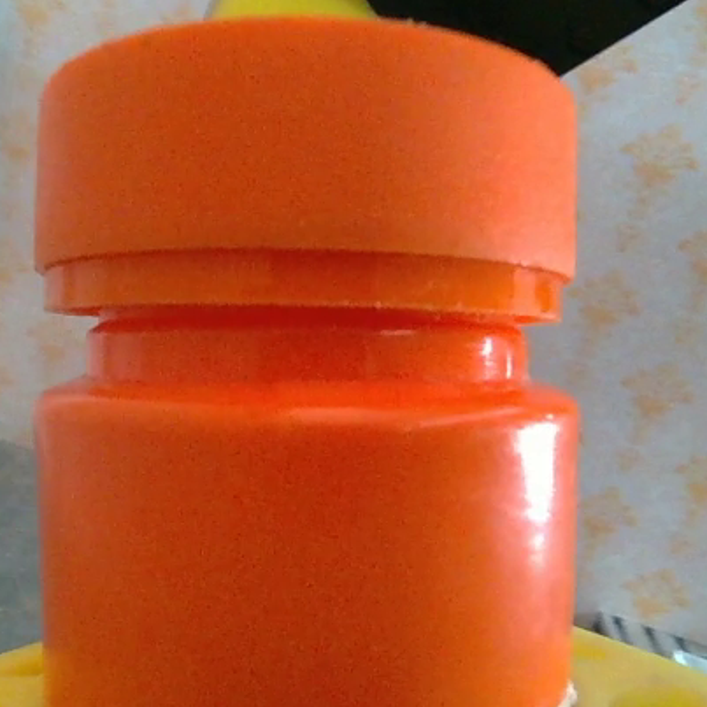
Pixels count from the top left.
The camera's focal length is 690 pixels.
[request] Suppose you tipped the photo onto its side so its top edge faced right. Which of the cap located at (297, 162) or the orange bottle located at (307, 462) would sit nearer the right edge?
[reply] the cap
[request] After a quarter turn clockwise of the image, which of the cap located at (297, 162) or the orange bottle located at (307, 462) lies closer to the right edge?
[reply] the cap
